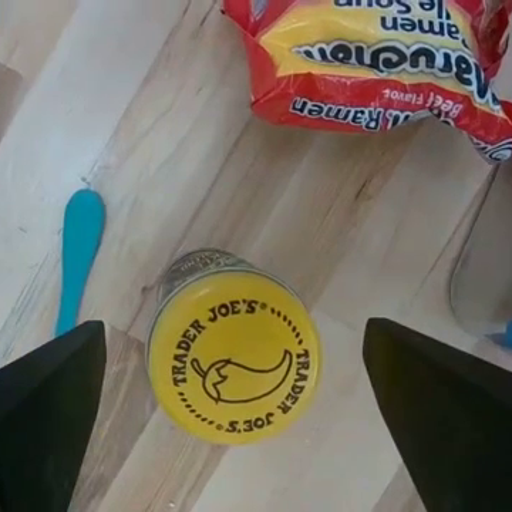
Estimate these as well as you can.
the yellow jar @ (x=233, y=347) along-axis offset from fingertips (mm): 11
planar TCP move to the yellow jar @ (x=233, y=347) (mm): 1 to the left, 9 down
